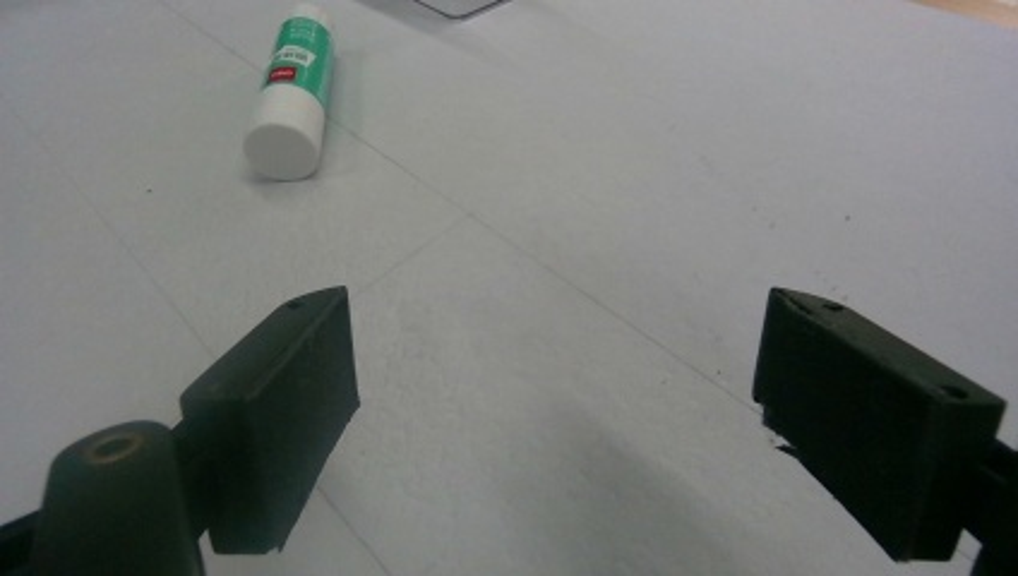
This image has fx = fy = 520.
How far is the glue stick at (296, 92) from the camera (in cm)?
18.6
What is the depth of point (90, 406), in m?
0.142
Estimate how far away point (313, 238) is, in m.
0.181
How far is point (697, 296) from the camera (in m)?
0.168
